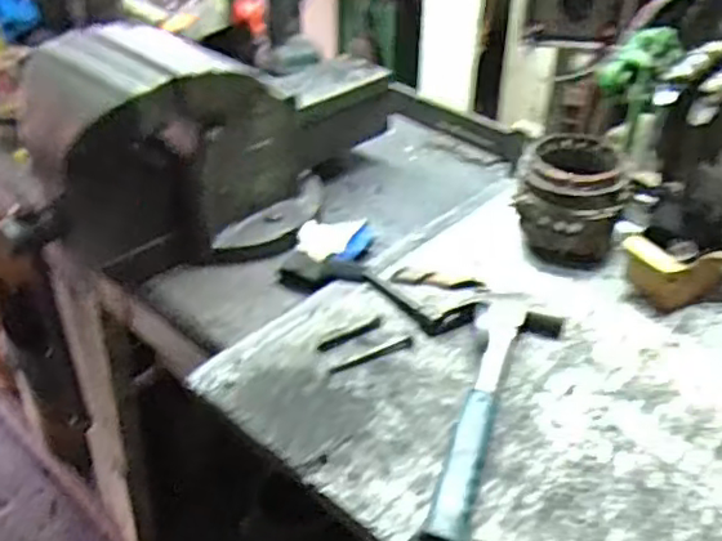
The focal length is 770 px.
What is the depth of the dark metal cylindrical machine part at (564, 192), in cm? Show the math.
Edges: (570, 133), (570, 266)
Actual size ≈ 16.6 cm
Size in pixels = 266 − 133 = 133 px
Depth = focal length × actual size ÷ size in pixels = 770 × 16.6 ÷ 133 = 96.1 cm
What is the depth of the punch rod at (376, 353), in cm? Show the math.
Edges: (327, 370), (413, 339)
Actual size ≈ 9.8 cm
Size in pixels = √((413 − 327)² + (370 − 339)²) = 91 px
Depth = focal length × actual size ÷ size in pixels = 770 × 9.8 ÷ 91 = 82.9 cm
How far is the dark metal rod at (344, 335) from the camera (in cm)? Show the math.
Edges: (316, 348), (381, 320)
Actual size ≈ 7.8 cm
Size in pixels = √((381 − 316)² + (348 − 320)²) = 71 px
Depth = focal length × actual size ÷ size in pixels = 770 × 7.8 ÷ 71 = 84.6 cm
